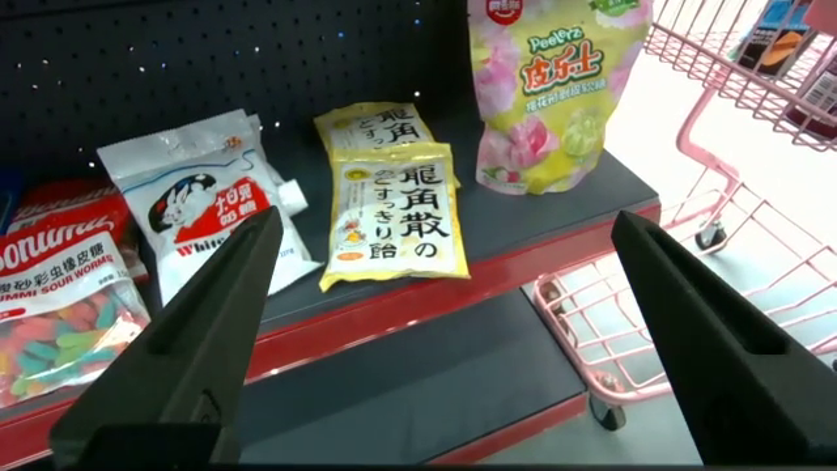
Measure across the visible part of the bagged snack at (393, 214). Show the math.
Actual span ≈ 12.0 cm
Endpoints: (331, 221), (455, 209)
Span in the image = √((455 - 331)² + (221 - 209)²) = 125 px
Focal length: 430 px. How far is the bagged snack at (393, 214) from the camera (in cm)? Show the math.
Distance from the camera = focal length × actual span / span in the image = 430 × 12.0 / 125 = 41.3 cm
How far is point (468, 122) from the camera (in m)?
0.566
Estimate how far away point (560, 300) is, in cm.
83.9
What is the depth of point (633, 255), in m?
0.118
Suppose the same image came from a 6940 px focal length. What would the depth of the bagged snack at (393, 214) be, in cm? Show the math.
Distance from the camera = focal length × actual span / span in the image = 6940 × 12.0 / 125 = 666.2 cm
